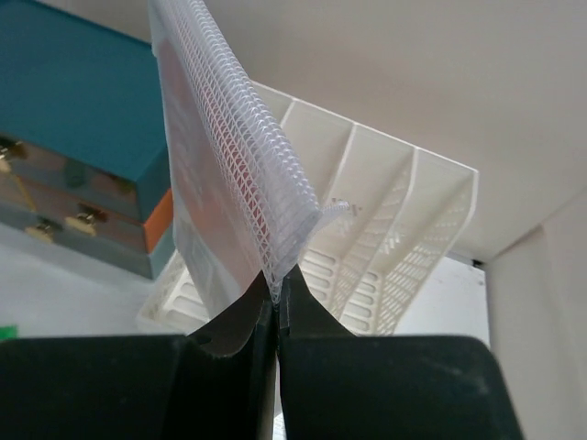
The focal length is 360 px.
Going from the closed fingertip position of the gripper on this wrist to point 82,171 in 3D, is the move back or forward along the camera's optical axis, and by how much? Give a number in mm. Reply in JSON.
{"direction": "forward", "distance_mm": 225}

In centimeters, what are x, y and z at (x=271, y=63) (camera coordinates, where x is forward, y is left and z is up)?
(53.4, 3.5, 23.6)

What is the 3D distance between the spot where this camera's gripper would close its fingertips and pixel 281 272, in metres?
0.035

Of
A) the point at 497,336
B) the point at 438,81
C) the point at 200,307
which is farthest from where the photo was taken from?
the point at 497,336

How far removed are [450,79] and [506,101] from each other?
81mm

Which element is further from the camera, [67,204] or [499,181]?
[499,181]

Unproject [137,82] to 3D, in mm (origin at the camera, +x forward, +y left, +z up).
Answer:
(447, 197, 175)

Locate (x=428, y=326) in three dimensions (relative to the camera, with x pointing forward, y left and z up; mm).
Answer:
(614, -227, -177)

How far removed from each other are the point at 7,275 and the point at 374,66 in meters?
0.588

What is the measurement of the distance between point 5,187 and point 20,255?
124 millimetres

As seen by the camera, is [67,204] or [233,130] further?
[67,204]

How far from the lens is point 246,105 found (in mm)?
122

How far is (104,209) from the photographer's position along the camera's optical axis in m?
0.422

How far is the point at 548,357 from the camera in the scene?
1.659 feet

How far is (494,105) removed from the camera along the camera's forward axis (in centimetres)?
48.9

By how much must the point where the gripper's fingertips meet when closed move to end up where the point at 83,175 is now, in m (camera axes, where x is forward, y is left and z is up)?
(0.231, 0.220, 0.069)

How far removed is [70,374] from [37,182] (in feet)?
1.586

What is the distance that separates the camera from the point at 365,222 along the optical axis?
55.4cm

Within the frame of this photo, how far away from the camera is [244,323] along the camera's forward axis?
8.4cm

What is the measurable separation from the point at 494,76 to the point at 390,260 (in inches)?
12.13

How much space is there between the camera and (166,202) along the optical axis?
0.459m

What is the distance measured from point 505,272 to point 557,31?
413mm

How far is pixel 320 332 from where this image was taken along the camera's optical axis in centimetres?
7.8

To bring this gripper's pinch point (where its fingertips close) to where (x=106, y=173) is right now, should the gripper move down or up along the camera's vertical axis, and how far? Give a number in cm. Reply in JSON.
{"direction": "up", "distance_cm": 6.9}

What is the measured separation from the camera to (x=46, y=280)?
1.674ft

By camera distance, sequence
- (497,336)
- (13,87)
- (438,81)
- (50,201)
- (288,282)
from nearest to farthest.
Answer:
(288,282), (13,87), (50,201), (438,81), (497,336)

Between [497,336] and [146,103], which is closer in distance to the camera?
[146,103]
